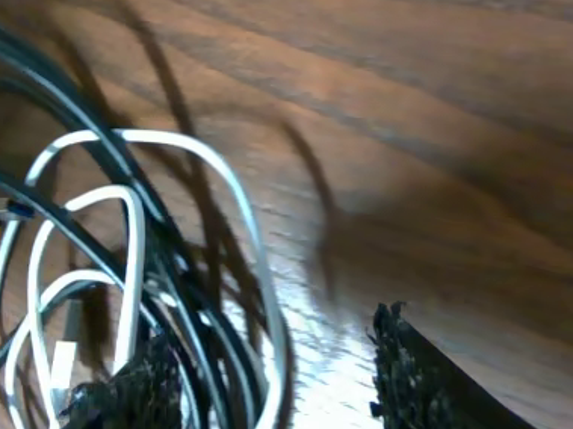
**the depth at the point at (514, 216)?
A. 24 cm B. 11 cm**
B.

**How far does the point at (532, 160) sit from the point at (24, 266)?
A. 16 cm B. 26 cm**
A.

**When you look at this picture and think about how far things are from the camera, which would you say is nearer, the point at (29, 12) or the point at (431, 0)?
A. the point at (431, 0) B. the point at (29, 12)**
A.

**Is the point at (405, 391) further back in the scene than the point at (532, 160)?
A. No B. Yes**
A.

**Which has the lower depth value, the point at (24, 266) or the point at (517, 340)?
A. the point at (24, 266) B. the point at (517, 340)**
B.

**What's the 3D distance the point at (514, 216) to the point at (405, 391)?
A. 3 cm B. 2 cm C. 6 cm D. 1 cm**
C.

